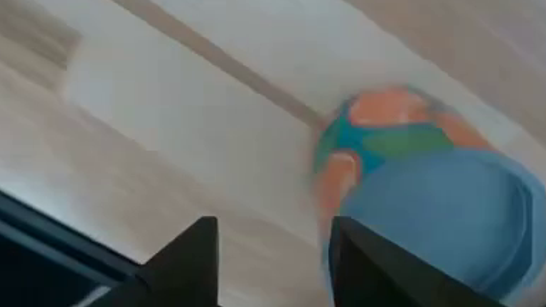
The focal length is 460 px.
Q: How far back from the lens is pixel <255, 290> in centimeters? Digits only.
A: 20.9
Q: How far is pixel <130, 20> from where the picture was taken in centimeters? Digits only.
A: 16.2
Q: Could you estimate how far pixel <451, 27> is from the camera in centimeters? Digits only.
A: 15.9
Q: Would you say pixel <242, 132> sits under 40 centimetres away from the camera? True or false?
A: true
